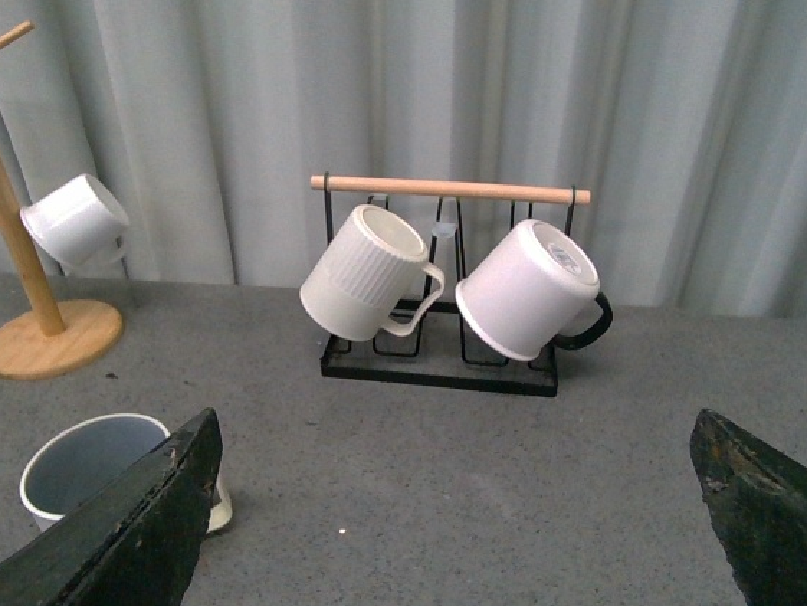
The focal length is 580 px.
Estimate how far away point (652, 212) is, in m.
0.631
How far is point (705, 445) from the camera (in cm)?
9.5
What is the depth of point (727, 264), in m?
0.660
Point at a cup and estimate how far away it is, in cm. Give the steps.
Pixel: (376, 255)
Endpoints: (338, 336), (413, 228)
Apparent size = sqrt((413 - 338)^2 + (336 - 228)^2) = 131 px
Real size ≈ 11.6 cm
Depth = focal length * real size / apparent size = 580 * 11.6 / 131 = 51.4 cm
